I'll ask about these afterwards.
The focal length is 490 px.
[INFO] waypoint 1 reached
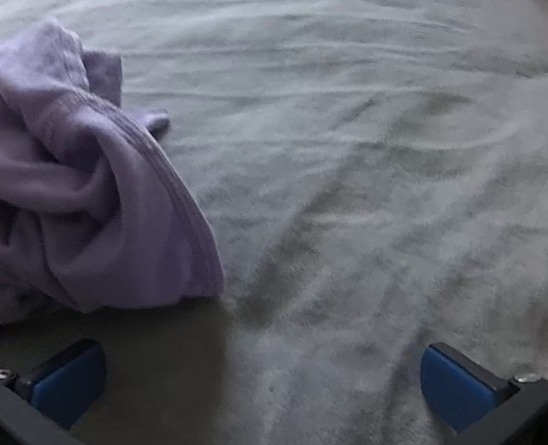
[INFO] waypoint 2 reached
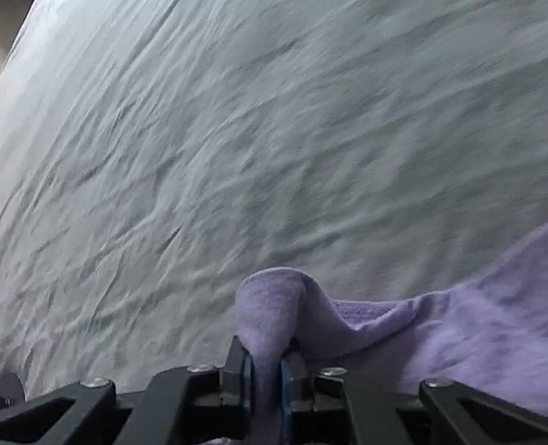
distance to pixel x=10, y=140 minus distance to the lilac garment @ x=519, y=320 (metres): 0.654
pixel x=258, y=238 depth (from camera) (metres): 0.253
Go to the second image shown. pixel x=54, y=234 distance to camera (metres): 0.447
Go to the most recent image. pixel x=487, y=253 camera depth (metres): 0.168
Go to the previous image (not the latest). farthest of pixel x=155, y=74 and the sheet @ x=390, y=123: pixel x=155, y=74
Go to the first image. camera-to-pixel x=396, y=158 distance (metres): 0.239
